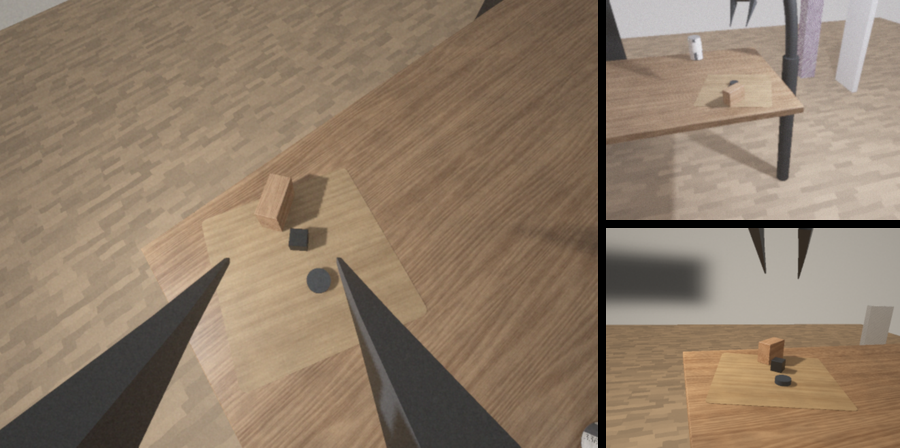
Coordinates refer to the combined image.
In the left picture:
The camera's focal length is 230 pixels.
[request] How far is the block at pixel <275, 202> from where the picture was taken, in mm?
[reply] 368
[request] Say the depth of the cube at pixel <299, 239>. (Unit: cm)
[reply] 37.1
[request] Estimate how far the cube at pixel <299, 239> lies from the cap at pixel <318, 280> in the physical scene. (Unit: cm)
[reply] 7.2
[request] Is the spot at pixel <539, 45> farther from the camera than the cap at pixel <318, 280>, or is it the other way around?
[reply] spot at pixel <539, 45>
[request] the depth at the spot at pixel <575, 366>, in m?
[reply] 0.305
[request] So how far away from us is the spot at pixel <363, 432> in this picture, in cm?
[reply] 29.8
